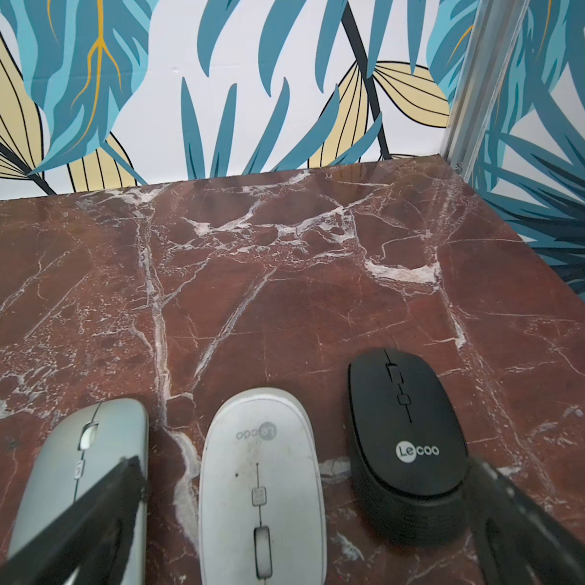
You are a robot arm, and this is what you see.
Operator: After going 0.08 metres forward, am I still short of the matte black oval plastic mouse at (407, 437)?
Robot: No
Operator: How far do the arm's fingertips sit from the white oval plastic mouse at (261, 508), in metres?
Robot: 0.069 metres
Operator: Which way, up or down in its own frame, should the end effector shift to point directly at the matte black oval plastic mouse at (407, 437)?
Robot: Down
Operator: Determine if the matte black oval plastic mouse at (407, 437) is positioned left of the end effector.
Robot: No
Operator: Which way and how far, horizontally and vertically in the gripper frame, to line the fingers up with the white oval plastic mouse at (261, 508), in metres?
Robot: 0.018 metres to the left, then 0.061 metres down
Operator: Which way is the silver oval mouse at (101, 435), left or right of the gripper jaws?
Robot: Left
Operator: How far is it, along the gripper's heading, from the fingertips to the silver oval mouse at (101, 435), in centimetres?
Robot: 6.1 centimetres
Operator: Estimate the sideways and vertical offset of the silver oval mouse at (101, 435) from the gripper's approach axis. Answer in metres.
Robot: 0.107 metres to the left, then 0.057 metres down
